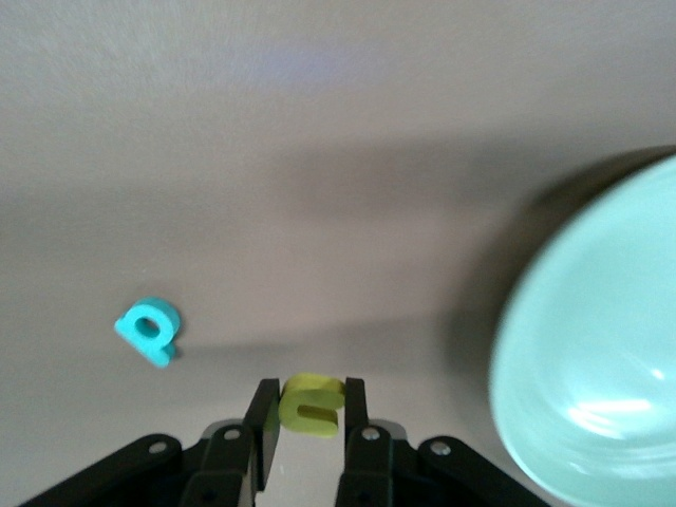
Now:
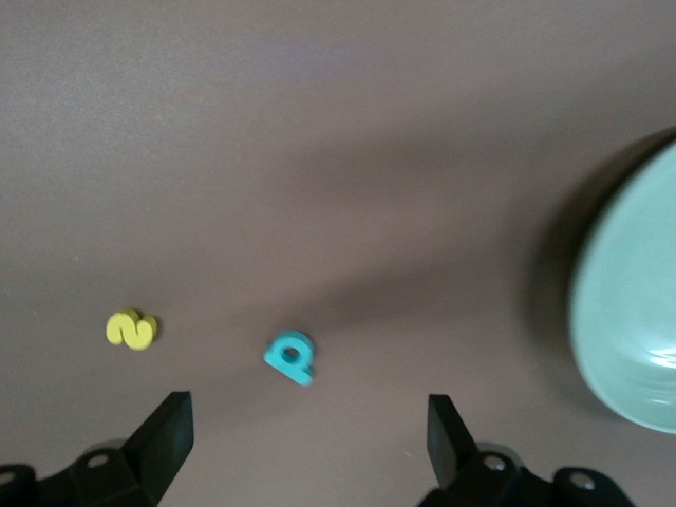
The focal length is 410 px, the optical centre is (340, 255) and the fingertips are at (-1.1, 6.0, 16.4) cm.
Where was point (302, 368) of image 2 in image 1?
[160, 346]
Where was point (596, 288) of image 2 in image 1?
[532, 326]
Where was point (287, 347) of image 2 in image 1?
[147, 317]
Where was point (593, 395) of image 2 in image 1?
[505, 445]
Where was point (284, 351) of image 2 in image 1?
[142, 320]
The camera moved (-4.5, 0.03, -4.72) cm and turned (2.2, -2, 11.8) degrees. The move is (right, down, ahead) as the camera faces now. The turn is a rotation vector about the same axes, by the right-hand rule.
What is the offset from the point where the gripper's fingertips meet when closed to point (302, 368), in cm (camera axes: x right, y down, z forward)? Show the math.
Match in image 1: (160, 346)
Lens distortion: small
Without the rotation = (160, 346) rotated by (-2.2, 2, -11.8) degrees = (199, 395)
Shift in x = 199 - 302 = -103 px
Pixels from centre = 199 - 340 = -141 px
Depth = (focal length × move right - pixels from centre × move ahead) / shift = (410 × (-4.5) - (-141) × (-4.72)) / (-103) = (-1845 - 665.52) / (-103) = -2510.52 / (-103) = 24.4 cm
Right of the camera = (x - centre x) × depth / focal length = (302 - 340) × 24.4 / 410 = -2.3 cm
Down from the camera = (y - centre y) × depth / focal length = (368 - 255) × 24.4 / 410 = 6.7 cm
From the fingertips = (right, down, depth) - fingertips = (-2.3, 6.7, 24.4) - (-1.1, 6.0, 16.4) = (-1.2, 0.7, 8.0) cm
If I closed now, would that point be between the fingertips? no
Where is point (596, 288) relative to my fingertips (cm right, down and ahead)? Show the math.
Match in image 1: (532, 326)
Lens distortion: small
Without the rotation = (532, 326) rotated by (-2.2, 2, -11.8) degrees = (563, 300)
Shift in x = 563 - 596 = -33 px
Pixels from centre = 563 - 340 = 223 px
Depth = (focal length × move right - pixels from centre × move ahead) / shift = (410 × (-4.5) - 223 × (-4.72)) / (-33) = (-1845 - (-1052.56)) / (-33) = -792.44 / (-33) = 24.0 cm
Right of the camera ≈ 15.2 cm
Down from the camera ≈ 2.0 cm
From the fingertips = (right, down, depth) - fingertips = (15.2, 2.0, 24.0) - (-1.1, 6.0, 16.4) = (16.3, -4.0, 7.6) cm
If I closed now, would that point be between the fingertips? no
